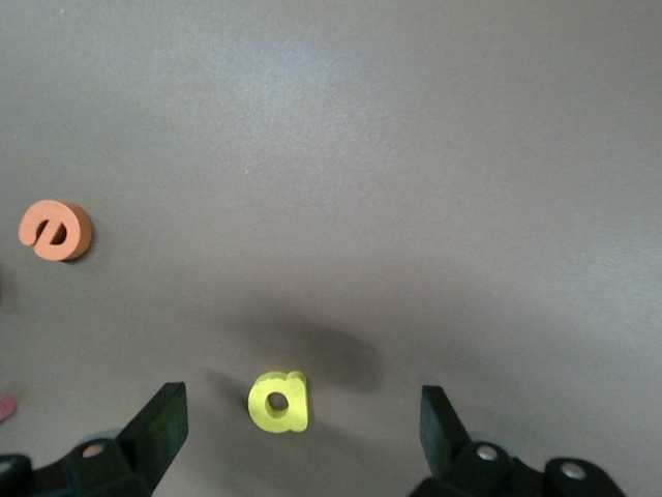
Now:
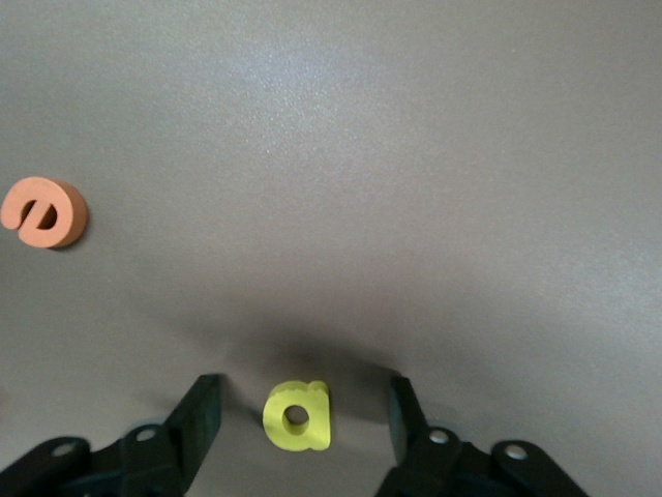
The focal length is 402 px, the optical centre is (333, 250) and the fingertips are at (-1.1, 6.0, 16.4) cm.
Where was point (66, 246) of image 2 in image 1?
[75, 259]
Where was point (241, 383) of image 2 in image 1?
[230, 373]
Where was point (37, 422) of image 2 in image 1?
[53, 413]
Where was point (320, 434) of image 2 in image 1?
[298, 417]
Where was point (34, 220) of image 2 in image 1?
[47, 237]
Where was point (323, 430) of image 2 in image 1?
[301, 413]
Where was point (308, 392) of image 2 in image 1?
[287, 381]
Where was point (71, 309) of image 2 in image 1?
[80, 313]
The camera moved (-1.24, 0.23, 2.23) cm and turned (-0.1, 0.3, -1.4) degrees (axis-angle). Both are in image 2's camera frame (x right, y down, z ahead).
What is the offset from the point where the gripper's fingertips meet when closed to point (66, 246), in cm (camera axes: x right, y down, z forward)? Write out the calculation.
Match in image 1: (75, 259)
Lens distortion: small
With the camera's turn undone = (75, 259) rotated by (0.1, -0.3, 1.4) degrees = (72, 252)
Parallax in x = 72 - 66 = 6 px, too small to triangulate
Depth: about 15.3 cm
Right of the camera = (x - centre x) * depth / focal length = (66 - 333) * 15.3 / 402 = -10.2 cm
Down from the camera = (y - centre y) * depth / focal length = (246 - 250) * 15.3 / 402 = -0.2 cm
Offset = (right, down, depth) - fingertips = (-10.2, -0.2, 15.3) - (-1.1, 6.0, 16.4) = (-9.1, -6.2, -1.1) cm
Between the fingers? no
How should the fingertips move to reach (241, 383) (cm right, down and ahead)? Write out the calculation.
Match in image 1: (230, 373)
Lens distortion: small
With the camera's turn undone = (230, 373) rotated by (0.1, -0.3, 1.4) degrees = (225, 370)
Parallax in x = 225 - 241 = -16 px
Pixels from centre = 225 - 333 = -108 px
Depth = (focal length * move right - pixels from centre * move ahead) / parallax = (402 * (-1.24) - (-108) * 2.23) / (-16) = (-498.48 - (-240.84)) / (-16) = -257.64 / (-16) = 16.1 cm
Right of the camera = (x - centre x) * depth / focal length = (241 - 333) * 16.1 / 402 = -3.7 cm
Down from the camera = (y - centre y) * depth / focal length = (383 - 250) * 16.1 / 402 = 5.3 cm
Offset = (right, down, depth) - fingertips = (-3.7, 5.3, 16.1) - (-1.1, 6.0, 16.4) = (-2.6, -0.7, -0.3) cm
Between the fingers? maybe
